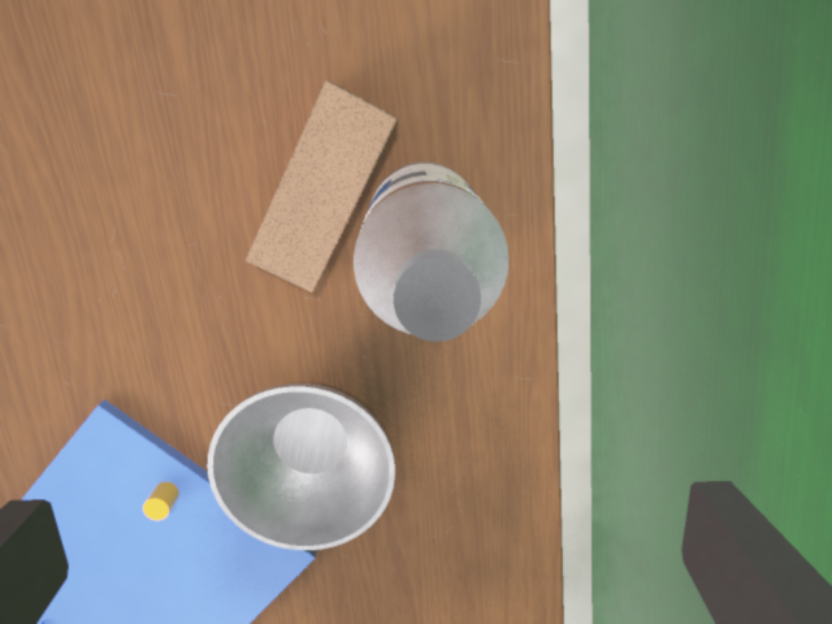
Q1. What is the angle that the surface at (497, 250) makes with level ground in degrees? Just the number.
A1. 61

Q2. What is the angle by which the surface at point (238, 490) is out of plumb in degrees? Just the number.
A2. 31

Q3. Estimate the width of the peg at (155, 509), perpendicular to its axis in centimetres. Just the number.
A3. 1.7

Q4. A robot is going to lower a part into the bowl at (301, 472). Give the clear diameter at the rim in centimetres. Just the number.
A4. 10.9

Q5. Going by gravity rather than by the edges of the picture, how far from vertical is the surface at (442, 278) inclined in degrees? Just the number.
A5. 90

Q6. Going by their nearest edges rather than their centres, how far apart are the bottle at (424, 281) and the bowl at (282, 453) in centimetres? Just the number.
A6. 7.9

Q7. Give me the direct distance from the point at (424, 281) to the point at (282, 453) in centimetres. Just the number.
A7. 25.9

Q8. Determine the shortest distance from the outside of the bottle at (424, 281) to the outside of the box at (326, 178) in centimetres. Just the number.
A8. 0.7

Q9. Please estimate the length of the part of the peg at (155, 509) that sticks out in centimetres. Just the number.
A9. 2.0

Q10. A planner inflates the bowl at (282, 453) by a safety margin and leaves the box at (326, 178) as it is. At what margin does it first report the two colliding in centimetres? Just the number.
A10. 5.8

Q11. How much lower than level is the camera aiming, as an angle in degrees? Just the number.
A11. 72

